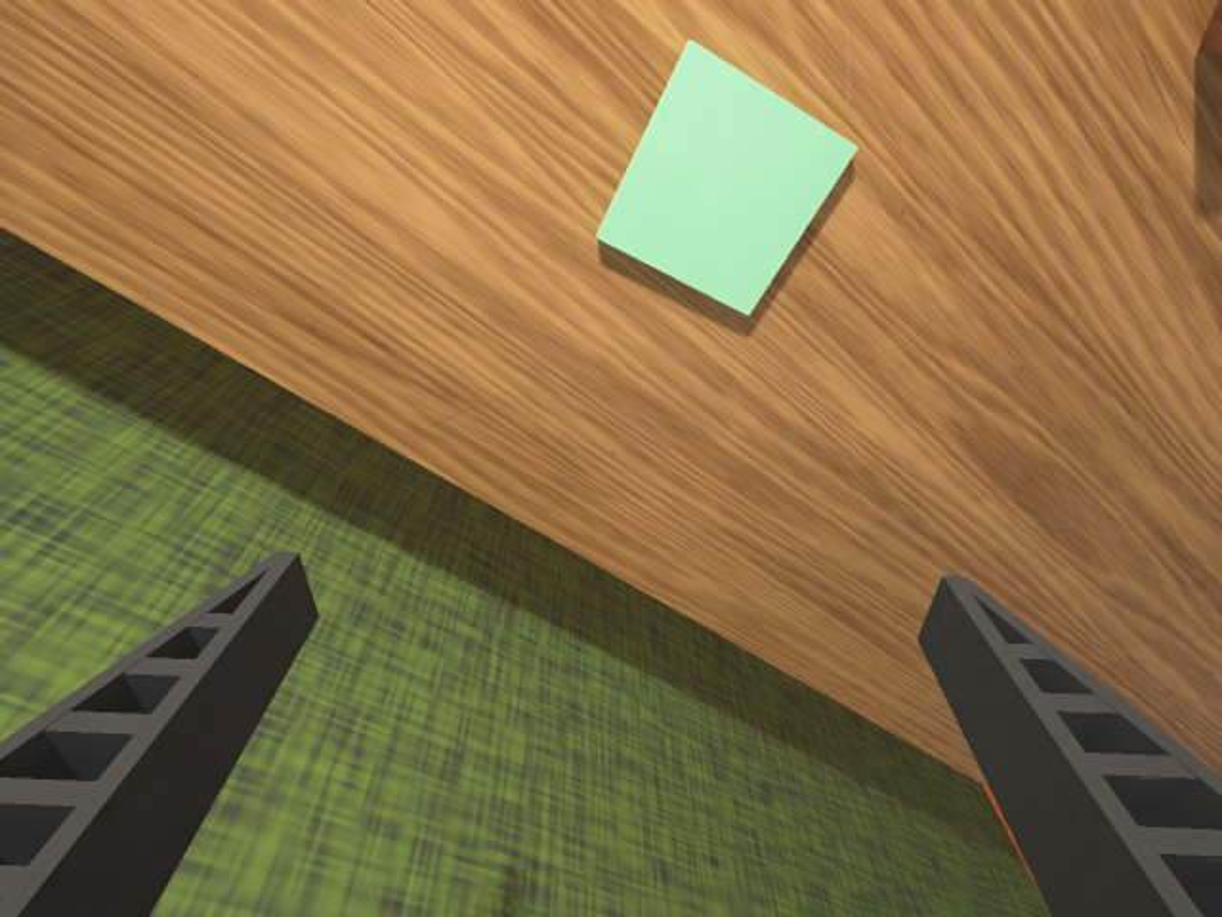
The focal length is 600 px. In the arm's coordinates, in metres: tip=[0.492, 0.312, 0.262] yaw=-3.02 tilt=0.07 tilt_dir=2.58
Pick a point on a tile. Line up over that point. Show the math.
Tile: pixel (722, 182)
Where the gripper would land: (603, 280)
Gap right in the picture: about 0.044 m
Gap up in the picture: about 0.040 m
Picture right, in the arm's axes = (cos(yaw), sin(yaw)) = (cos(-3.02), sin(-3.02)) = (-0.993, -0.121)
Picture up, in the arm's axes = (-sin(yaw), cos(yaw)) = (0.121, -0.993)
Move = gap right * picture right + gap up * picture up = 0.044 * (-0.993, -0.121) + 0.040 * (0.121, -0.993) = (-0.039, -0.045) m
Target = tip + move = (0.492, 0.312) + (-0.039, -0.045) = (0.453, 0.267) m
Distance to move = sqrt((-0.039)^2 + (-0.045)^2) = 0.060 m
Lined up before the move (within 0.02 m)? 0.060 >= 0.02, so no
